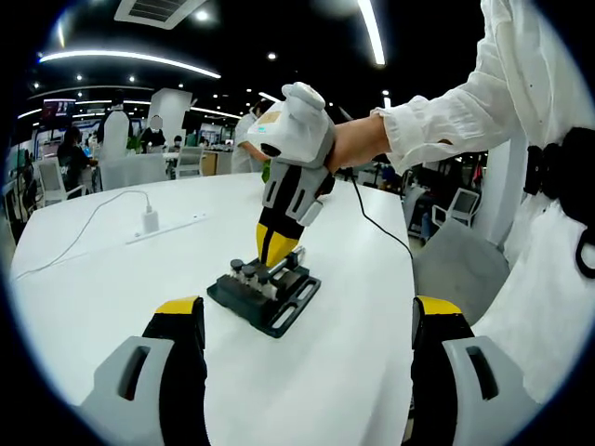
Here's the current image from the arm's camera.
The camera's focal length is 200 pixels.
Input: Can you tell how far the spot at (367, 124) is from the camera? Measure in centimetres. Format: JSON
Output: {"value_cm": 21.1}
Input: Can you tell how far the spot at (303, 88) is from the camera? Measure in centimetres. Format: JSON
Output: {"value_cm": 14.9}
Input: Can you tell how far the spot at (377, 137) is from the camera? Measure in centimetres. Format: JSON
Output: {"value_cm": 21.2}
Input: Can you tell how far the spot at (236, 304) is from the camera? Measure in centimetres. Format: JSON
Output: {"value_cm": 23.2}
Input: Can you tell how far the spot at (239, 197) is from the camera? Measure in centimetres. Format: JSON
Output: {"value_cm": 81.5}
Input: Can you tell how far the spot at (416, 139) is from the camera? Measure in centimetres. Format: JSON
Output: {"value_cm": 19.5}
